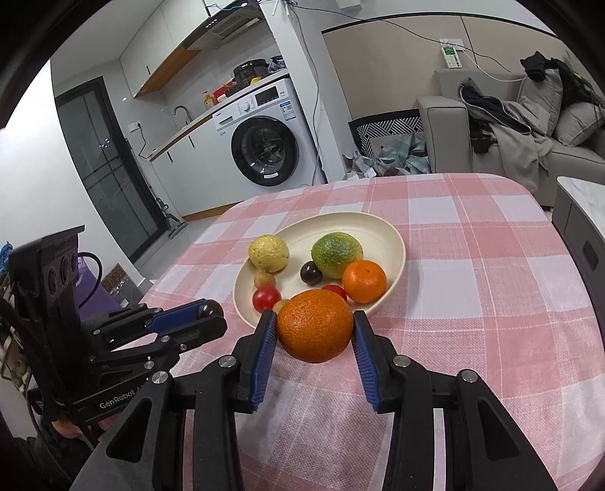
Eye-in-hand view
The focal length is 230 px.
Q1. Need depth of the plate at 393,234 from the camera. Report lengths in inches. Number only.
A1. 9.6

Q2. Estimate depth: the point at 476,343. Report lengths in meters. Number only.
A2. 0.144

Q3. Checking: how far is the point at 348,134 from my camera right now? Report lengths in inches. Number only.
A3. 54.5

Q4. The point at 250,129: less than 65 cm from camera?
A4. no

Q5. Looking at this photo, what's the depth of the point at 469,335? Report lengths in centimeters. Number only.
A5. 15.2

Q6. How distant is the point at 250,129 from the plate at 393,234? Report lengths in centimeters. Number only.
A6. 133.8

